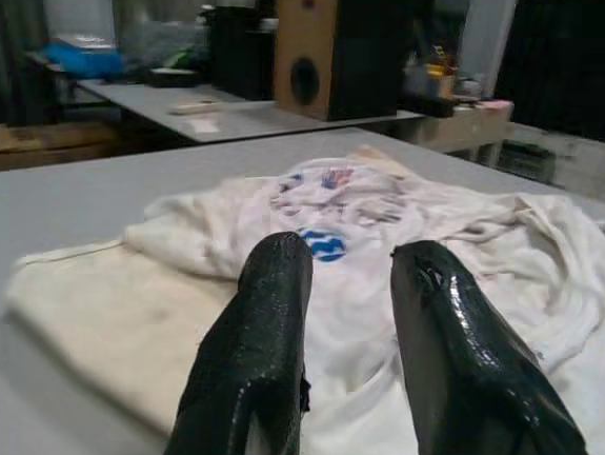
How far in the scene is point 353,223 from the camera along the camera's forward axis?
390 mm

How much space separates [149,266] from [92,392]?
0.403 feet

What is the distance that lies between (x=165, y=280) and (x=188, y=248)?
0.039 m

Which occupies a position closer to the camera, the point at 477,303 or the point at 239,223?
the point at 477,303

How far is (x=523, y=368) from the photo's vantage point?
0.061m

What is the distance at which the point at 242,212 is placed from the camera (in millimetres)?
403

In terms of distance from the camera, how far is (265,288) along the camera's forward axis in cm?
7.5

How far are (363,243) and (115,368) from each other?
0.200 metres

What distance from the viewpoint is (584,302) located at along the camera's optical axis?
286 mm

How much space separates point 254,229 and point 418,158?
512 mm

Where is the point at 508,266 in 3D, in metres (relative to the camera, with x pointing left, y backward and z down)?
(-0.168, -0.342, 0.032)

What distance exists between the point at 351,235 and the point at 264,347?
30.6 centimetres

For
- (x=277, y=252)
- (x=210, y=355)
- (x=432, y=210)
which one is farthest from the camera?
(x=432, y=210)

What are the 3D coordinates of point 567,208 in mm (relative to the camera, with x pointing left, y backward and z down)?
(-245, -385, -18)

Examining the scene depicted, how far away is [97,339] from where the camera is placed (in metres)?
0.268

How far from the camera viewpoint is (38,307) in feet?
0.940

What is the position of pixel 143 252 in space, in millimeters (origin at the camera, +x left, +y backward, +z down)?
(139, -379, 22)

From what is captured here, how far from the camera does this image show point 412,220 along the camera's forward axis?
1.313ft

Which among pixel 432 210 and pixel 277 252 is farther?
pixel 432 210

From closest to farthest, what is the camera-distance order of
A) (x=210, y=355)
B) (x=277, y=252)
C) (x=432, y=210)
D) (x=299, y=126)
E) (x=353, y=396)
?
(x=210, y=355) → (x=277, y=252) → (x=353, y=396) → (x=432, y=210) → (x=299, y=126)

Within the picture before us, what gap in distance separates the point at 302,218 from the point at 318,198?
0.061m

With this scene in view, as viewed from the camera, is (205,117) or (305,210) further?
(205,117)

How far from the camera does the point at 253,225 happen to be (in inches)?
14.99
